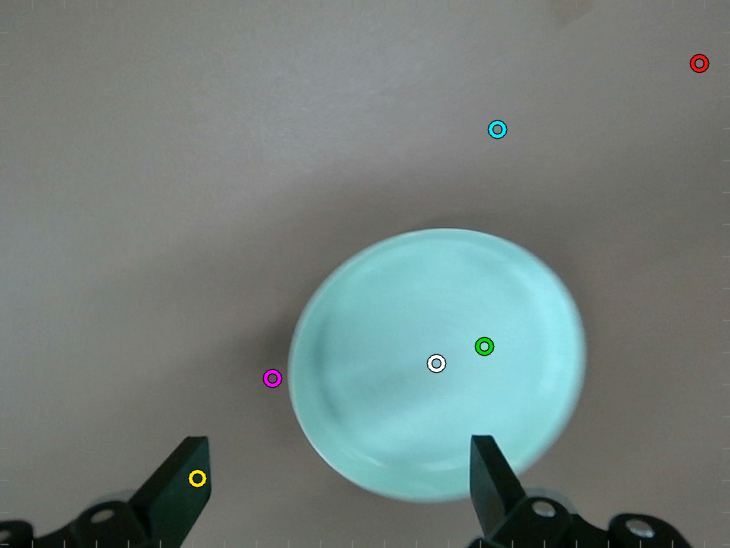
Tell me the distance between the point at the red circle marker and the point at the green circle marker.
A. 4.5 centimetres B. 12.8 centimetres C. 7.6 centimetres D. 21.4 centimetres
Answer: D. 21.4 centimetres
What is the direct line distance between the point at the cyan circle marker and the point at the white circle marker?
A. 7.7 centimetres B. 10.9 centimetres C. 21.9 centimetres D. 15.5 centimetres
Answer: D. 15.5 centimetres
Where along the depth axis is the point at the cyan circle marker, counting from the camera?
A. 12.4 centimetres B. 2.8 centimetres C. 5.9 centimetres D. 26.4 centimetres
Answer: D. 26.4 centimetres
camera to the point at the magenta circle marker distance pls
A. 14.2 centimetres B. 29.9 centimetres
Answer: B. 29.9 centimetres
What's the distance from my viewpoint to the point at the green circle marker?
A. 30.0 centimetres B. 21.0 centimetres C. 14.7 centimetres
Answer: A. 30.0 centimetres
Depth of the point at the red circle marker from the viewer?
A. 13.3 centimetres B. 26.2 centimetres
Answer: B. 26.2 centimetres
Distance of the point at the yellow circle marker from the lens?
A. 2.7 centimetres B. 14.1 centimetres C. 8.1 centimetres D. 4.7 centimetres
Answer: B. 14.1 centimetres
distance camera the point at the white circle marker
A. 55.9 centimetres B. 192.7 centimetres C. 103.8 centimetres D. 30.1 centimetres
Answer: D. 30.1 centimetres
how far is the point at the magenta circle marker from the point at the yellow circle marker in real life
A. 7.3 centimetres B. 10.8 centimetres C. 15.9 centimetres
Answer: C. 15.9 centimetres
